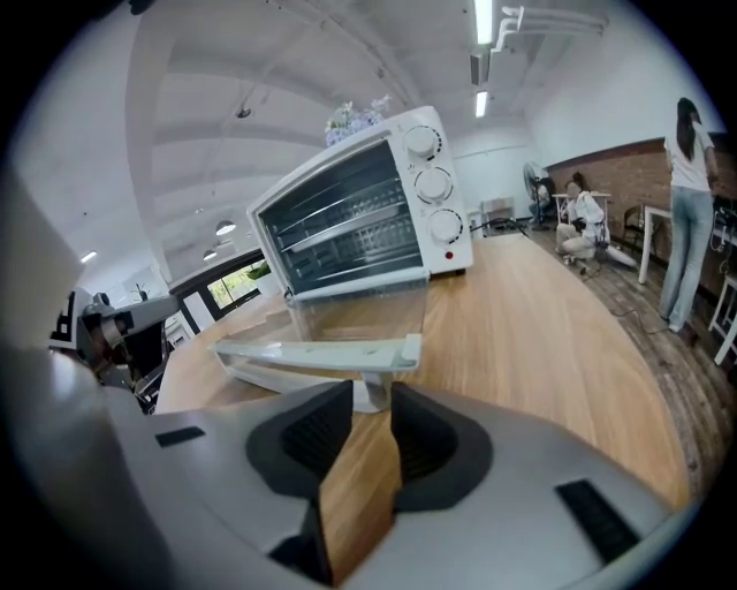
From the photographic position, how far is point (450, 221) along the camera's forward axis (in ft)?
0.714

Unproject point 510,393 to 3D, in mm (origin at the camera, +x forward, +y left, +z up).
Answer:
(95, -99, -70)

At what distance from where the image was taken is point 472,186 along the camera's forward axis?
410.3cm

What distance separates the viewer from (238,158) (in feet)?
9.531

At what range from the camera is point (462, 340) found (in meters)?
0.161

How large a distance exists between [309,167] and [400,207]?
0.172 m

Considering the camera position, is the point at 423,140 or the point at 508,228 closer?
the point at 423,140

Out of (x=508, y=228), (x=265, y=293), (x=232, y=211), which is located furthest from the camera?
(x=232, y=211)

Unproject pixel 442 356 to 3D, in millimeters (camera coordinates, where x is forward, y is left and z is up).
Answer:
(152, -66, -57)

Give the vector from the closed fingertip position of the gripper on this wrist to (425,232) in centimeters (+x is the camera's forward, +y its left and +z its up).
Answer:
(13.7, -8.6, 14.8)

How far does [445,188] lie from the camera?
0.640 ft

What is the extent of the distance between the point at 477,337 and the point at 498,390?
6.3 cm

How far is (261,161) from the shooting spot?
354.0cm

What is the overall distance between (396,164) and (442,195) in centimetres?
8.2

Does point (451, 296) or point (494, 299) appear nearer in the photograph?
point (494, 299)

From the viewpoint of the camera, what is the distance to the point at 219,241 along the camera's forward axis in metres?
5.040

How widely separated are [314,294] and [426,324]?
10.48 inches

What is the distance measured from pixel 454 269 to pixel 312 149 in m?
5.953

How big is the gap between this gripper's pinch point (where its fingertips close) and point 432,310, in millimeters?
154

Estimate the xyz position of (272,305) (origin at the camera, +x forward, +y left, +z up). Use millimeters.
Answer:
(552, 347, -34)

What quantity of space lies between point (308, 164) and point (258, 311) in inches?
19.91

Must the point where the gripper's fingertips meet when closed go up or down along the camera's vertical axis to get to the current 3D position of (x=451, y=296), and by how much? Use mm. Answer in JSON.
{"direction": "up", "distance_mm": 52}

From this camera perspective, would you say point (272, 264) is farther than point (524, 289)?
Yes

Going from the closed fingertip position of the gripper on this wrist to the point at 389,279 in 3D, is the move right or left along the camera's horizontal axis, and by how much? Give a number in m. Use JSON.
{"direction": "right", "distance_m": 0.038}

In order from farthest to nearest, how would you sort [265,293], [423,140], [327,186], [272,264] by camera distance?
[265,293] → [272,264] → [327,186] → [423,140]

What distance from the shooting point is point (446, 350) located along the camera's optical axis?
15.7 cm

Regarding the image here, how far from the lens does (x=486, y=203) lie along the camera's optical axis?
3914 mm
